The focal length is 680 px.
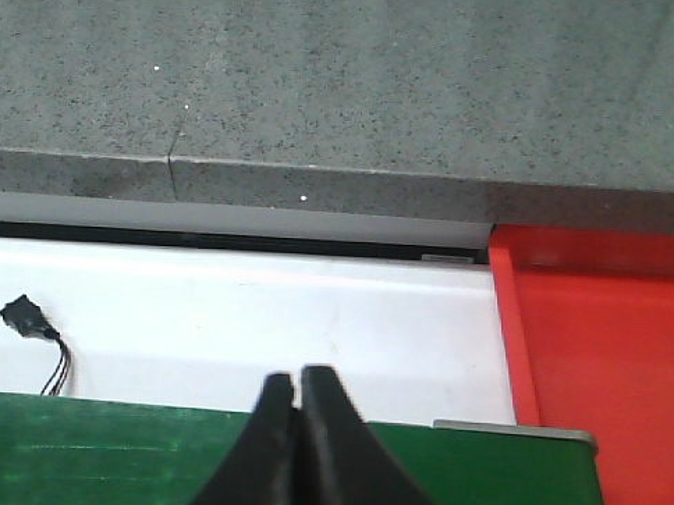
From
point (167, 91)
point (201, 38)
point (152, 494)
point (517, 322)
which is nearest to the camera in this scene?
point (152, 494)

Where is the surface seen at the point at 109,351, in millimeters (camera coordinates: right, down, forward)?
(-153, 66, 453)

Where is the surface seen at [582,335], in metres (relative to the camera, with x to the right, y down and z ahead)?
(0.162, 0.055, 0.464)

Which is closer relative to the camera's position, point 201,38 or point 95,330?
point 95,330

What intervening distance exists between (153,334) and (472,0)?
400 mm

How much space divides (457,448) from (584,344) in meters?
0.165

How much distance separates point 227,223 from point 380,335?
5.59 inches

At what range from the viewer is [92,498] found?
31.5 centimetres

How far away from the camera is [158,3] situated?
59.9cm

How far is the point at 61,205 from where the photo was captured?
502mm

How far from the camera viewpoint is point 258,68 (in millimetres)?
526

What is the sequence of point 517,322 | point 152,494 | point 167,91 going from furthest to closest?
point 167,91
point 517,322
point 152,494

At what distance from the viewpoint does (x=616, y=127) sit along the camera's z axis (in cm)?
47.9

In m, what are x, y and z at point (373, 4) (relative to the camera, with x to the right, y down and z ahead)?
(0.032, -0.219, 0.603)

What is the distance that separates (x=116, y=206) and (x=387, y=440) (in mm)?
278

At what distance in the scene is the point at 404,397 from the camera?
1.423 feet

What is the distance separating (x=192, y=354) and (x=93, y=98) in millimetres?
204

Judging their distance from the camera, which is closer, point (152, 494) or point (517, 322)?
point (152, 494)

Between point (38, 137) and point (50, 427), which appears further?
point (38, 137)

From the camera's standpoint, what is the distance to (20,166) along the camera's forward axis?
0.460m

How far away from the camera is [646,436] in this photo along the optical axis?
16.34 inches

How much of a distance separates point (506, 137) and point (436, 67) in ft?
0.320

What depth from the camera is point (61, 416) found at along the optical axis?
0.342 metres
